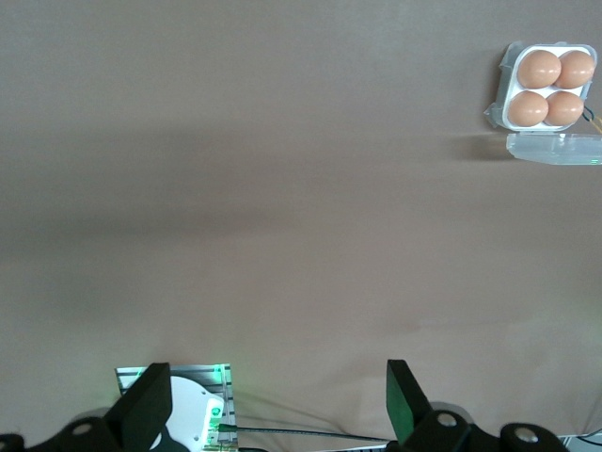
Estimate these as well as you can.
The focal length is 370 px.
please estimate depth for the box at pixel (549, 88)
Options: 85.4cm | 163.0cm | 44.8cm
44.8cm
Measure the box at pixel (549, 88) to pixel (83, 86), straight line.
Options: 56.8cm | 21.5cm | 34.9cm
56.8cm
Camera-to-pixel (188, 89) range?
Options: 113.1cm | 44.2cm | 70.7cm | 27.6cm
44.2cm
Is distance camera to pixel (351, 170) smaller than 20cm?
Options: Yes | No
No
Tell me the distance from the camera to pixel (201, 206).
Options: 50.8cm | 23.3cm
50.8cm
Depth to pixel (83, 86), please.
Options: 43.0cm | 19.6cm | 4.1cm | 8.9cm
43.0cm
